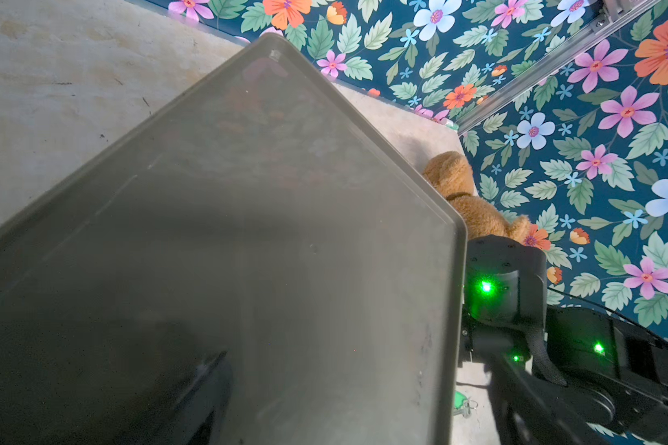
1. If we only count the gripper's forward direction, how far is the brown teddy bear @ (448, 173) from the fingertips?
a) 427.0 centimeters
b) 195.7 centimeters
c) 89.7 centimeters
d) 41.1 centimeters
d)
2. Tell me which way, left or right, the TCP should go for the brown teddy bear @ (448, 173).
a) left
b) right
b)
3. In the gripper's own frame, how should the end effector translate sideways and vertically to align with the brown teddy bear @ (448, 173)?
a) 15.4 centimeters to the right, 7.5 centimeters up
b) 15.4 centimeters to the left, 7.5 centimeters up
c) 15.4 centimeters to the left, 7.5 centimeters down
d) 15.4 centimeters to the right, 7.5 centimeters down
d)
